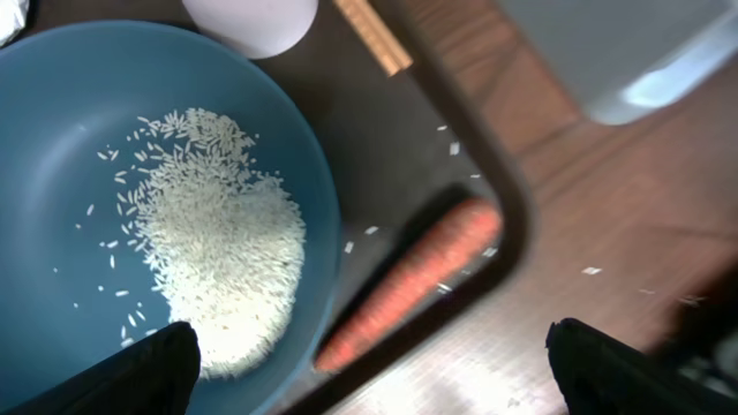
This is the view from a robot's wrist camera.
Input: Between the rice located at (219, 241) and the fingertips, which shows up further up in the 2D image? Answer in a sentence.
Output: The rice located at (219, 241) is further up in the 2D image.
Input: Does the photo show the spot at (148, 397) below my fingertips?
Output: Yes.
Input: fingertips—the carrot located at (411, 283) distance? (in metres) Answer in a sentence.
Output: Distance from the claw tips to the carrot located at (411, 283) is estimated at 0.104 m.
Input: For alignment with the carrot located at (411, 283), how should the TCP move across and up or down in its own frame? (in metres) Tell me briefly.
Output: Go 0.021 m right and 0.050 m down.
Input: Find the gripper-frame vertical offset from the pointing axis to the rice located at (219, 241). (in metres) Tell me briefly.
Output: It's 0.036 m down in the gripper's frame.
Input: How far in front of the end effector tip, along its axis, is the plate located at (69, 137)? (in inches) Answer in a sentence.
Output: Measured along the approach axis, the fingertips are short of the plate located at (69, 137) by 5.0 in.
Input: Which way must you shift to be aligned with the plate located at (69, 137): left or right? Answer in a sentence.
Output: Measured against the claw, the plate located at (69, 137) lies left.
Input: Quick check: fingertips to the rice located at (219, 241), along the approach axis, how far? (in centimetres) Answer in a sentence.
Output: In the pointing direction, the distance still to close between the jaws and the rice located at (219, 241) is 10.8 cm.
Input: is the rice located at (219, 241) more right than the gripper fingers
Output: No.
